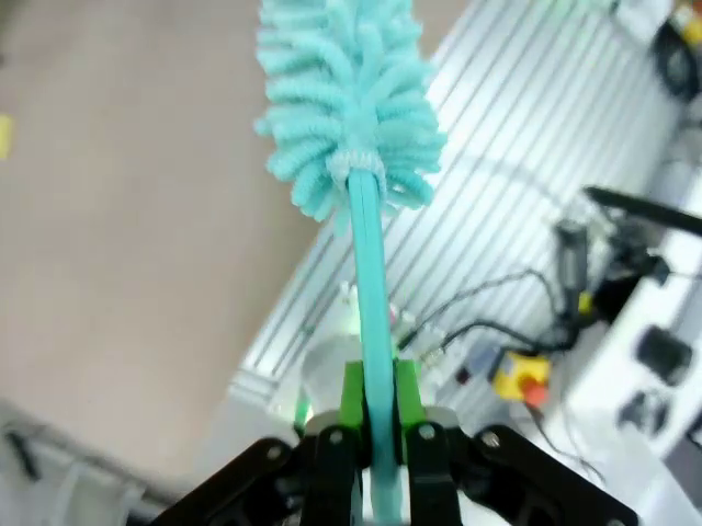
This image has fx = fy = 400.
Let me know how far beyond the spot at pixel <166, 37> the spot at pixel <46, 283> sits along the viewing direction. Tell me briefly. 4.9 centimetres behind.
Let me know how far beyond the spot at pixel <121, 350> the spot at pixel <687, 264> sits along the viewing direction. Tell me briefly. 16.4 centimetres behind.
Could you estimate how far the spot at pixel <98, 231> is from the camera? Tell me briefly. Around 32.9 centimetres.
